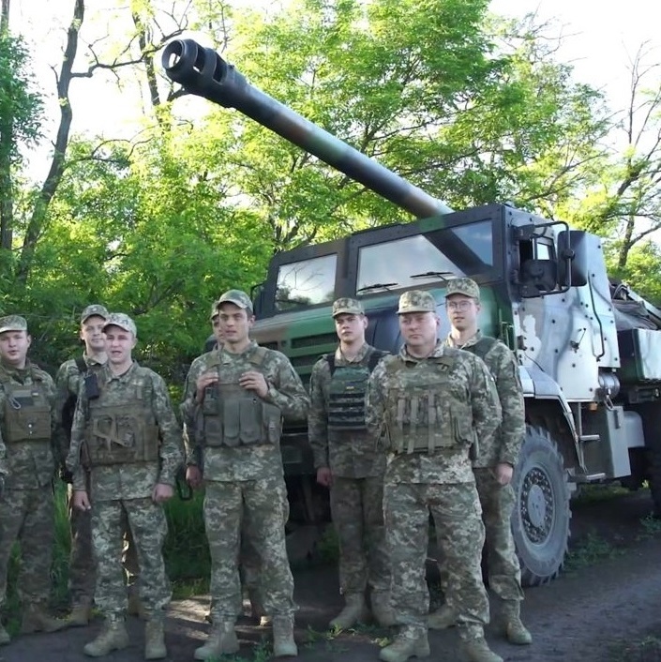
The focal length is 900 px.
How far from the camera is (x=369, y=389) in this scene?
4066 mm

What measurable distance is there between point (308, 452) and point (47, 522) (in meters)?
1.46

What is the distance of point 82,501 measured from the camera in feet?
14.1

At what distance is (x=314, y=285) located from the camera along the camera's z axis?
21.1ft

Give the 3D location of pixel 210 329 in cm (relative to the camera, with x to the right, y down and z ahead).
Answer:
(-115, -1, 857)

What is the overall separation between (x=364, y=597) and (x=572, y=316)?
2.59 m

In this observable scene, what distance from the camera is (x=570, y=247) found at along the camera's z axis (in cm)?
548

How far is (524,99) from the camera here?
13.0 metres

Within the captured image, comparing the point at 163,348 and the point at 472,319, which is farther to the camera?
the point at 163,348

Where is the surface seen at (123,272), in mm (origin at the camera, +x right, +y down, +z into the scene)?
(-2009, -568, 8703)

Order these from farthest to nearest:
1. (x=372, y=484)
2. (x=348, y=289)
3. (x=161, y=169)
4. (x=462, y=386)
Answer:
(x=161, y=169)
(x=348, y=289)
(x=372, y=484)
(x=462, y=386)

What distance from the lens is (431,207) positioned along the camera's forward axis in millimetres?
6141

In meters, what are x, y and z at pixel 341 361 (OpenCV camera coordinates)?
(0.06, 0.16, 4.70)

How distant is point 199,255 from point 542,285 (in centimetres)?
392

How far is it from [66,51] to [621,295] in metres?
11.3

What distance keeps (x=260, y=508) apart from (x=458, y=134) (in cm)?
963

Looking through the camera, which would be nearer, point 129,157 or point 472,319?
point 472,319

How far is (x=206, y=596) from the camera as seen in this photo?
18.0 feet

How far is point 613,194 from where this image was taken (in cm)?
1961

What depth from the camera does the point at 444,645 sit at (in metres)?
4.18

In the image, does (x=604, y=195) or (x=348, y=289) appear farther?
(x=604, y=195)

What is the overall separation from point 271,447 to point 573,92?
17.5 m

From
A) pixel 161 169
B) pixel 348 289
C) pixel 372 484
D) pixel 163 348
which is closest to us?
pixel 372 484
